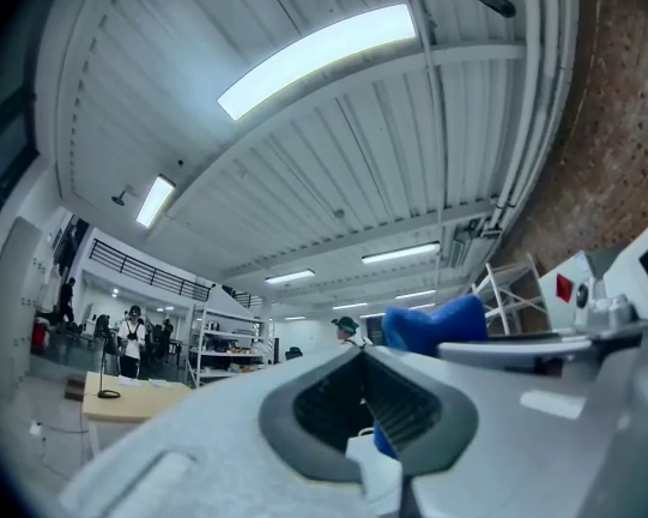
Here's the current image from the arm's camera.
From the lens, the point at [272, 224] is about 2.50 m away.
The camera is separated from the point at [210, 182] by 1.79 m.
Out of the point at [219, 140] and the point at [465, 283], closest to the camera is the point at [219, 140].
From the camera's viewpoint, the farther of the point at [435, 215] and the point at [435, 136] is the point at [435, 215].
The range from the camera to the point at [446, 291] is 3.86 m.
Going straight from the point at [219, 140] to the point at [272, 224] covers 1.30 m.
